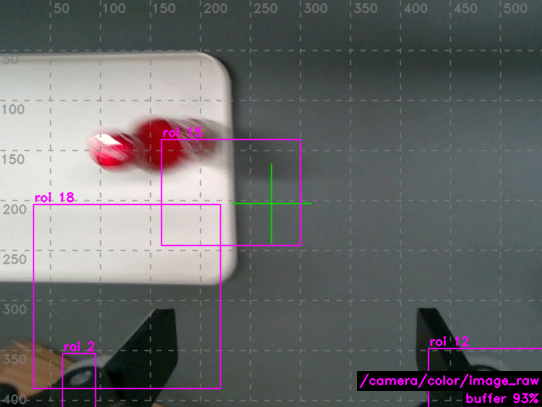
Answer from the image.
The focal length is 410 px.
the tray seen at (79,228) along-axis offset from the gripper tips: 32.8 cm
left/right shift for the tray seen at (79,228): left by 27.8 cm
